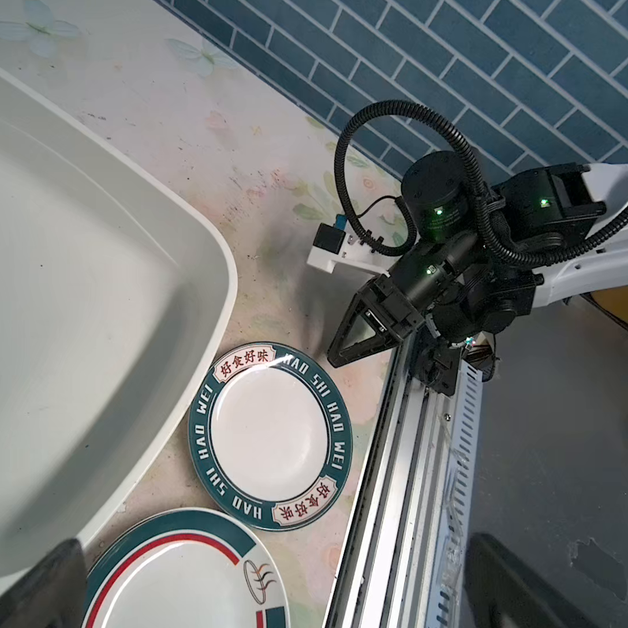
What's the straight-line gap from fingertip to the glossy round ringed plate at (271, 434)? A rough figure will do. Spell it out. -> thirty-two centimetres
